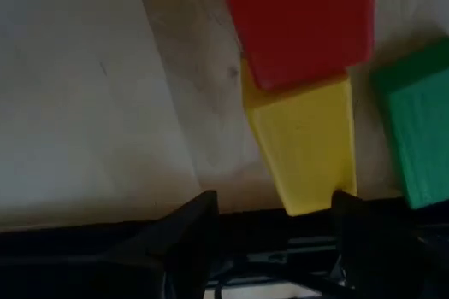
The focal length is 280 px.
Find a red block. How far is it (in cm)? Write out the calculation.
Pixel: (302, 36)
Edges: (241, 43), (373, 43)
Size in the image = 373 - 241 = 132 px
Real size ≈ 3.1 cm
Distance from the camera = focal length × real size / size in the image = 280 × 3.1 / 132 = 6.6 cm
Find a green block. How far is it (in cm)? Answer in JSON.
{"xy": [422, 118], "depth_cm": 10.0}
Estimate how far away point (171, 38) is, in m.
0.09
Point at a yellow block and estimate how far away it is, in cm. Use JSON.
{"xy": [302, 143], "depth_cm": 8.6}
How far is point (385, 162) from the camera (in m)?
0.14
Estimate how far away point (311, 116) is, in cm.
7.9
